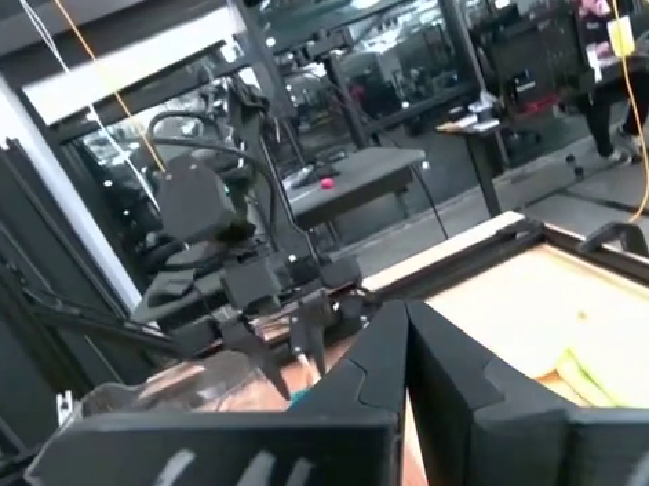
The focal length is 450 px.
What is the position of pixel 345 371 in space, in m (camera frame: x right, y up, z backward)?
(0.003, -0.020, -0.069)

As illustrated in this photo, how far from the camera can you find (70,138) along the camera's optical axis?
3390 mm

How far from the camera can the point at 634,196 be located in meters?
2.609

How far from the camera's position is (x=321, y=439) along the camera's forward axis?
35 millimetres

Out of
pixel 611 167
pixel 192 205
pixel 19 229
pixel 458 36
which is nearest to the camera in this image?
pixel 192 205

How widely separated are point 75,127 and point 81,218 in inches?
27.58

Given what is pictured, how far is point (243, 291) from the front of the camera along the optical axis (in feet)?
1.479

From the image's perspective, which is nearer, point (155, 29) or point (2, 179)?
point (2, 179)

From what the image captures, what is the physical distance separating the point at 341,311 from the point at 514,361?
28.7cm

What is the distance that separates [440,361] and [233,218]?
35.5 centimetres

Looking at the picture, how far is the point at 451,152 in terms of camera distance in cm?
368.0

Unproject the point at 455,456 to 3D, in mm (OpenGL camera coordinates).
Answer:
(20, -32, -66)

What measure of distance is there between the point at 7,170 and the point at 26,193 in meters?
0.176

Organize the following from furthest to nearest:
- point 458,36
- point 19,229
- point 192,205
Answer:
point 458,36
point 19,229
point 192,205

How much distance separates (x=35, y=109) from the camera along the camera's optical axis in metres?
3.309

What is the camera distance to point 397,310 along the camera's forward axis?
9.7 cm

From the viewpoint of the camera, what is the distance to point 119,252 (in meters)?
3.378

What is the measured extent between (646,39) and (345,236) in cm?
249.1

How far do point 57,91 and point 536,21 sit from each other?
3.150m

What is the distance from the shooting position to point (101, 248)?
323.4cm

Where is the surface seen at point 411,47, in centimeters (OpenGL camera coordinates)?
(70.3, 157.5, -353.7)

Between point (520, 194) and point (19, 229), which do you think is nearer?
point (19, 229)

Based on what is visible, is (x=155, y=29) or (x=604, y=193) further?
(x=155, y=29)
